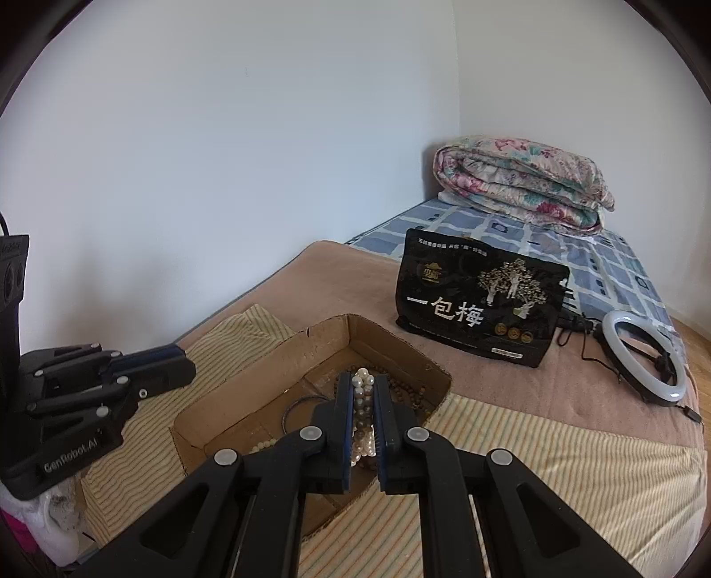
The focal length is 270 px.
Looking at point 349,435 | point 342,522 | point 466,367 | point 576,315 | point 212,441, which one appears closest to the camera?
point 349,435

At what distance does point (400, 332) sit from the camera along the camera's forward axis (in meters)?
0.417

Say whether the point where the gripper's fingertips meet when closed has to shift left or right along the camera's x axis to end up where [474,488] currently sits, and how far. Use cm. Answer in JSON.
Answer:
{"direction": "right", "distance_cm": 3.4}

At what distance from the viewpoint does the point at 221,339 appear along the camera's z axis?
0.404m

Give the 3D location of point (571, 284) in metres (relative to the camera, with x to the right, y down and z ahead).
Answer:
(0.540, -0.062, 0.535)

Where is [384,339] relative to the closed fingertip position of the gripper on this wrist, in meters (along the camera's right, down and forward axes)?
(0.031, 0.000, 0.195)

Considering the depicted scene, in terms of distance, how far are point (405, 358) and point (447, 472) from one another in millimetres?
250

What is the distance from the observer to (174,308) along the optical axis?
0.405 metres

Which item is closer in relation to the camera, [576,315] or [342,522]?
[342,522]

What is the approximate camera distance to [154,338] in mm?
383

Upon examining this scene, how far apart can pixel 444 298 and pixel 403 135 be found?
72.2cm

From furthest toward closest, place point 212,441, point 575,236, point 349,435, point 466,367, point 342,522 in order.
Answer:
point 575,236
point 466,367
point 212,441
point 342,522
point 349,435

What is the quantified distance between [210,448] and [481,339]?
1.234ft

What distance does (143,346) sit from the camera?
36.6 cm

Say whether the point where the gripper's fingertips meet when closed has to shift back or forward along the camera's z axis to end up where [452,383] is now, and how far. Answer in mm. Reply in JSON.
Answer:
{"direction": "forward", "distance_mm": 127}

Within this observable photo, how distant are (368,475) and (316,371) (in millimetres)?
150

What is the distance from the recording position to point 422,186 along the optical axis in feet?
3.407

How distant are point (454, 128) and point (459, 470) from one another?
153.2 cm

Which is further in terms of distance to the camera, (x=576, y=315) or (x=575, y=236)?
(x=575, y=236)

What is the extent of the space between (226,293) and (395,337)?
0.357m

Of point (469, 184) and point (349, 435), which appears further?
point (469, 184)

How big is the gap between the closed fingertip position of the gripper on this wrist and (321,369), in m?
0.225

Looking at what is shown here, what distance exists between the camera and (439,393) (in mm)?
283

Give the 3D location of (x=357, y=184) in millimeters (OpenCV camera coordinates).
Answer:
(0, -344, 701)

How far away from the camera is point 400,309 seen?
0.407m

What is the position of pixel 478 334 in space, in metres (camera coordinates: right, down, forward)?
(0.169, 0.036, 0.354)

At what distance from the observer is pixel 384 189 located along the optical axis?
2.686 ft
